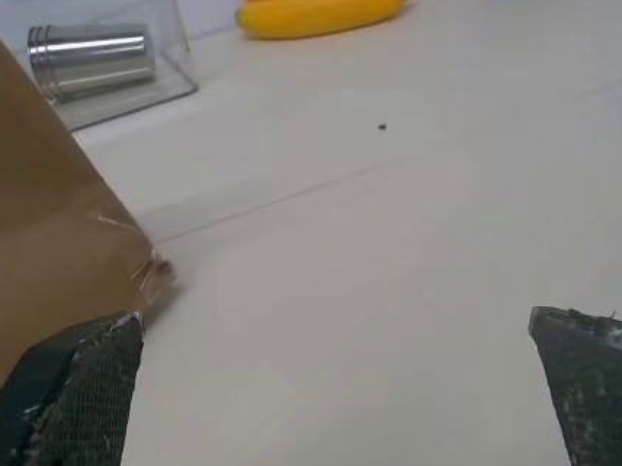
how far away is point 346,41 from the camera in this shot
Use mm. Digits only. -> 509
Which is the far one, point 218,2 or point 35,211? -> point 218,2
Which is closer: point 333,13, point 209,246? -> point 209,246
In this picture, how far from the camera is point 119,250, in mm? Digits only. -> 209
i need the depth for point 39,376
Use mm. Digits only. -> 69
